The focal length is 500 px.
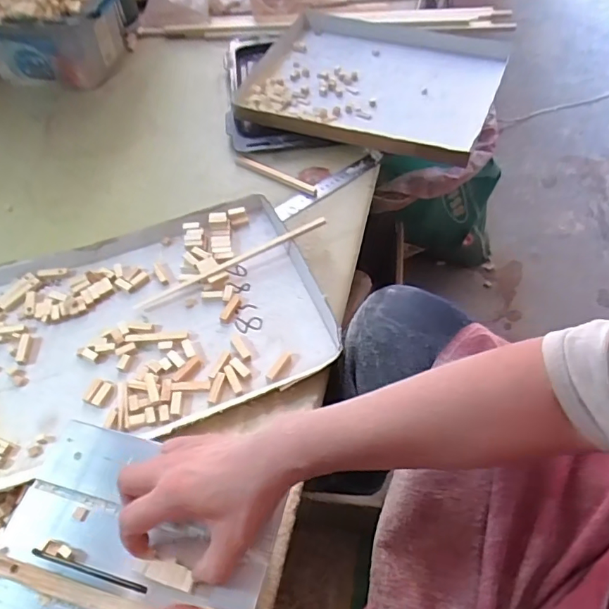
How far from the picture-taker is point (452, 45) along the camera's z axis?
924mm

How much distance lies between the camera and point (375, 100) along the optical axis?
84.3cm

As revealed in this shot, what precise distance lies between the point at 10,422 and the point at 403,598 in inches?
17.77

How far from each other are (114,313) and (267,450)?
1.212 ft

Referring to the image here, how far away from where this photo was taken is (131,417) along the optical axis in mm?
543

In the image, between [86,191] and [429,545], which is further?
[86,191]

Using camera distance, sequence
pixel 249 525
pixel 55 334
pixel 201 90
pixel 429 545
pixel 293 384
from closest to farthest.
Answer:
pixel 249 525, pixel 429 545, pixel 293 384, pixel 55 334, pixel 201 90

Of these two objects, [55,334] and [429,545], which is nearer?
[429,545]

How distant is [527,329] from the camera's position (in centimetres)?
144.8

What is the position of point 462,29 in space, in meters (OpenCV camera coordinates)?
(0.310, -0.544, 1.019)

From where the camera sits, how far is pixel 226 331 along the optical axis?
2.019 feet

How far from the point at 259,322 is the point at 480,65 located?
625 millimetres

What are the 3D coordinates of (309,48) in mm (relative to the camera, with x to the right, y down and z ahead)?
(8, -497, 988)

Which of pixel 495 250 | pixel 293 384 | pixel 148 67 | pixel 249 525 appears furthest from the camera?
pixel 495 250

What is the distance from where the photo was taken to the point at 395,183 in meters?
1.084

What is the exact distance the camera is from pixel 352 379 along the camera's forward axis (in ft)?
1.795

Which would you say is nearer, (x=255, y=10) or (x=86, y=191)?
(x=86, y=191)

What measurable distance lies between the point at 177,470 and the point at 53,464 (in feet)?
0.522

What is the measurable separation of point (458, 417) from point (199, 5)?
1.096 metres

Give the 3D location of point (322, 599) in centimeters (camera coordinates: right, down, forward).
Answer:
(2.5, 40.9, 68.4)

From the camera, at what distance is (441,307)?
51.2cm

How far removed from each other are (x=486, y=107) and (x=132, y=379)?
70.9cm

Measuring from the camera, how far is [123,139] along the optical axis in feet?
2.963
